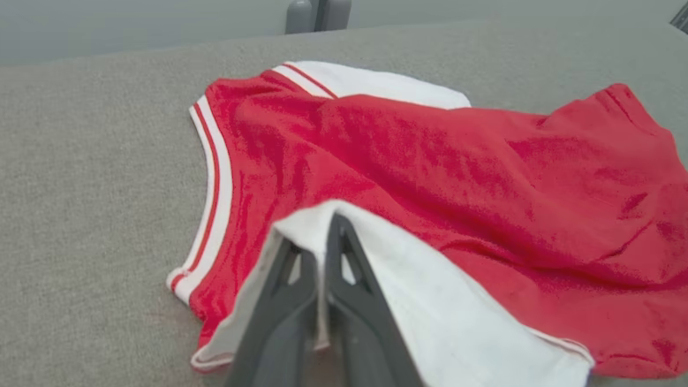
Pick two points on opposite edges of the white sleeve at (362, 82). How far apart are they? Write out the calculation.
Real size ≈ 14.3 cm
Edge pixels: (281, 74), (463, 93)
Apparent size = √((463 − 281)² + (93 − 74)²) = 183 px
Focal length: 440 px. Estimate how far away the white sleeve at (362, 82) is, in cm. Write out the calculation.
Depth = focal length × real size ÷ apparent size = 440 × 14.3 ÷ 183 = 34.4 cm
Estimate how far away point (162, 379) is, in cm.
20.4
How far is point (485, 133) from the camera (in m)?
0.269
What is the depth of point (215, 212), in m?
0.261
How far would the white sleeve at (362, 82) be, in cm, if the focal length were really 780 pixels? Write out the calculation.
Depth = focal length × real size ÷ apparent size = 780 × 14.3 ÷ 183 = 61.0 cm
